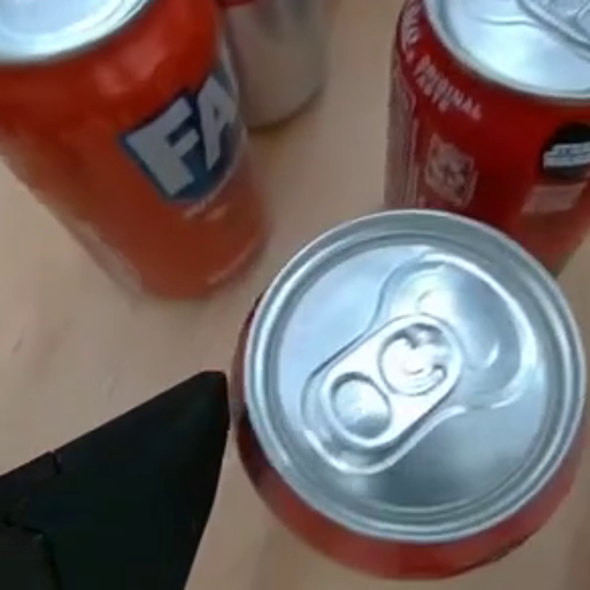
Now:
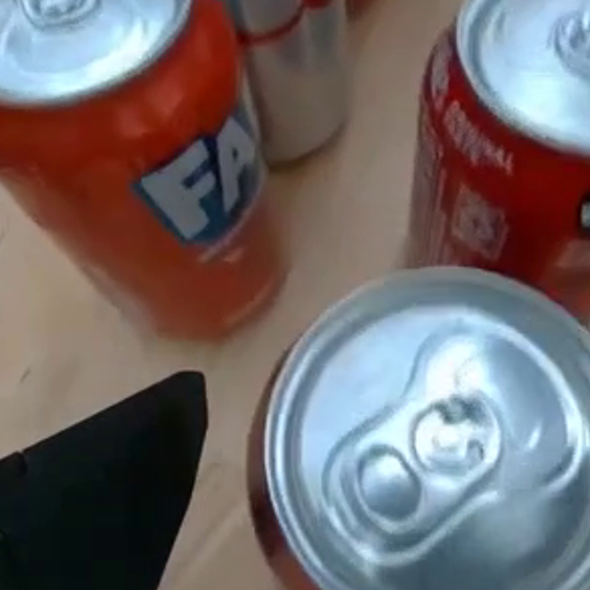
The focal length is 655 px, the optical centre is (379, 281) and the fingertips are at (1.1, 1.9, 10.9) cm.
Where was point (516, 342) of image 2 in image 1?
[475, 273]
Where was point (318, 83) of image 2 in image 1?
[294, 46]
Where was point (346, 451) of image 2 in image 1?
[320, 379]
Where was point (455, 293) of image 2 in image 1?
[420, 232]
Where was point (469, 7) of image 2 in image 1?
out of view
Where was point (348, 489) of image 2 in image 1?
[324, 413]
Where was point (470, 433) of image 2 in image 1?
[434, 357]
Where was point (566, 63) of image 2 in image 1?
[529, 15]
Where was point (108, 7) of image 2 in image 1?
out of view
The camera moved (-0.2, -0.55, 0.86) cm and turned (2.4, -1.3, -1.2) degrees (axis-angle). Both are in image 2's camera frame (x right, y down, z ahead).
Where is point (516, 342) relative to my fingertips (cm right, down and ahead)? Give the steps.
Match in image 1: (475, 273)
Lens distortion: small
Without the rotation = (475, 273) rotated by (-2.4, 1.3, 1.2) degrees = (490, 303)
Parallax in y = 303 - 342 = -39 px
Pixels from centre = 303 - 281 = 22 px
Depth = (focal length * move down - pixels from centre * move ahead) / parallax = (655 * (-0.55) - 22 * 0.86) / (-39) = (-360.25 - 18.92) / (-39) = -379.17 / (-39) = 9.7 cm
Right of the camera = (x - centre x) * depth / focal length = (516 - 379) * 9.7 / 655 = 2.0 cm
Down from the camera = (y - centre y) * depth / focal length = (342 - 281) * 9.7 / 655 = 0.9 cm
Offset = (right, down, depth) - fingertips = (2.0, 0.9, 9.7) - (1.1, 1.9, 10.9) = (0.9, -1.0, -1.2) cm
Would closing now pinch that exact spot? maybe
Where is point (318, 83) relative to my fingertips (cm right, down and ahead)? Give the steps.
Match in image 1: (294, 46)
Lens distortion: small
Without the rotation = (294, 46) rotated by (-2.4, 1.3, 1.2) degrees = (315, 76)
Parallax in y = 76 - 83 = -7 px, too small to triangulate
Estimated depth: about 22.6 cm
Right of the camera = (x - centre x) * depth / focal length = (318 - 379) * 22.6 / 655 = -2.1 cm
Down from the camera = (y - centre y) * depth / focal length = (83 - 281) * 22.6 / 655 = -6.8 cm
Offset = (right, down, depth) - fingertips = (-2.1, -6.8, 22.6) - (1.1, 1.9, 10.9) = (-3.2, -8.7, 11.7) cm
Would closing now pinch that exact spot? no
